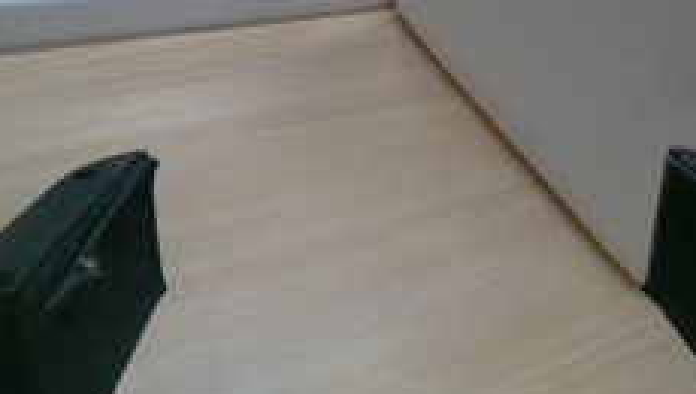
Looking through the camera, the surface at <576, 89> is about 8.5 inches away.
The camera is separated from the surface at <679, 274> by 3.7 inches.
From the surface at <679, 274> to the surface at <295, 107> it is 6.2 inches.
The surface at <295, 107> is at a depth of 9.2 inches.
